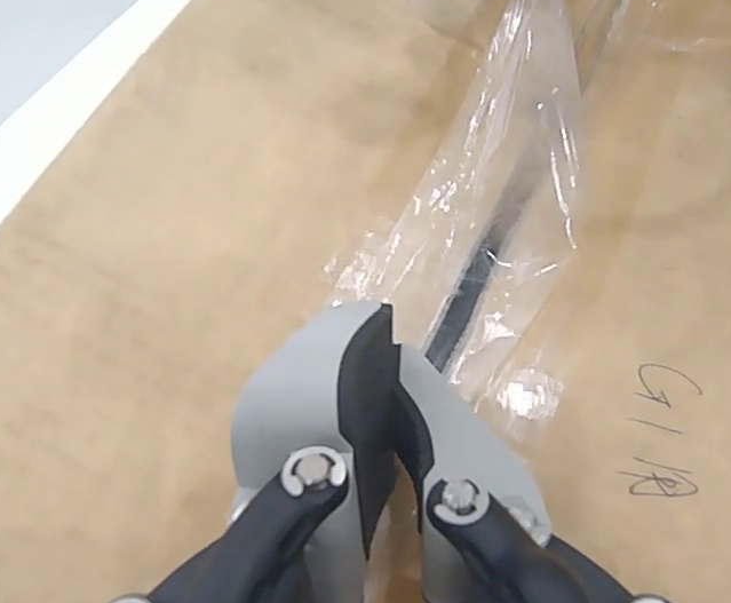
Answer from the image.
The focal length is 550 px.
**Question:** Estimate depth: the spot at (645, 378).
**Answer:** 13.4 cm

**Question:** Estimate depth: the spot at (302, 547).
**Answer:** 7.9 cm

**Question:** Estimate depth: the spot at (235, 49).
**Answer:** 17.7 cm

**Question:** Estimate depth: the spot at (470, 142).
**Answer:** 16.3 cm

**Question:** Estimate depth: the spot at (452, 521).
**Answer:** 8.0 cm

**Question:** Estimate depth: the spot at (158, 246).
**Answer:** 14.9 cm

